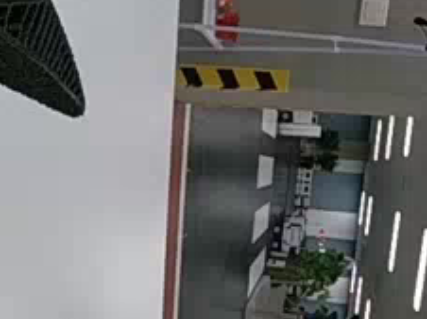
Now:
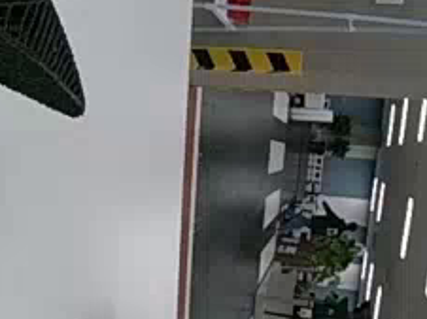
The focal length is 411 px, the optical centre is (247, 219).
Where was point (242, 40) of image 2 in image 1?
[230, 59]
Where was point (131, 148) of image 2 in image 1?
[117, 173]
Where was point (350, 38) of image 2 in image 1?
[335, 58]
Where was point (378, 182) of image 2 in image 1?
[366, 196]
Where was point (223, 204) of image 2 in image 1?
[211, 219]
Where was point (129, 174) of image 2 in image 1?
[115, 198]
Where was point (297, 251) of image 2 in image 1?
[286, 265]
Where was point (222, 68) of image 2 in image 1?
[210, 86]
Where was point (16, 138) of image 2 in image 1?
[6, 169]
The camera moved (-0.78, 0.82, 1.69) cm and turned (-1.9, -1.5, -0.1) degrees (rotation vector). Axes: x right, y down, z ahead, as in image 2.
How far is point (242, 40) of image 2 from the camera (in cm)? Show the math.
Match in image 1: (230, 59)
Lens distortion: small
Without the rotation = (230, 59) rotated by (1.9, 1.5, 0.1) degrees = (241, 43)
Shift in y = 43 - 40 = 3 px, too small to triangulate
Estimated depth ~ 195.6 cm
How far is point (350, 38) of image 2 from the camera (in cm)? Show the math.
Match in image 1: (335, 58)
Lens distortion: small
Without the rotation = (335, 58) rotated by (1.9, 1.5, 0.1) degrees = (348, 41)
Shift in y = 41 - 38 = 3 px, too small to triangulate
Estimated depth ~ 185.9 cm
